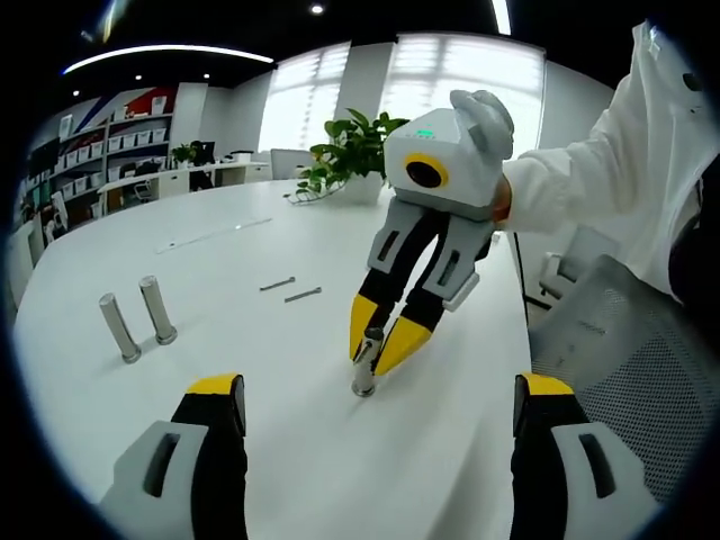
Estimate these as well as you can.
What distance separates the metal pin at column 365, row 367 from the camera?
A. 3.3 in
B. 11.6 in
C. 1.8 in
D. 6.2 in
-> D. 6.2 in
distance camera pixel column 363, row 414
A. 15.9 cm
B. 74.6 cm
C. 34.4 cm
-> A. 15.9 cm
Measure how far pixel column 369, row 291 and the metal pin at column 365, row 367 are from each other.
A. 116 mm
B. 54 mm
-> B. 54 mm
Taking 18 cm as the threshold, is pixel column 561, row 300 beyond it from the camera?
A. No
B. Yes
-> B. Yes
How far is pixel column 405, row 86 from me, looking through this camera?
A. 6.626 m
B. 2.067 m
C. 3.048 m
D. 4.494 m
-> B. 2.067 m
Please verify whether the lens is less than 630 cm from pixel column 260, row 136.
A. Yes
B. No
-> A. Yes
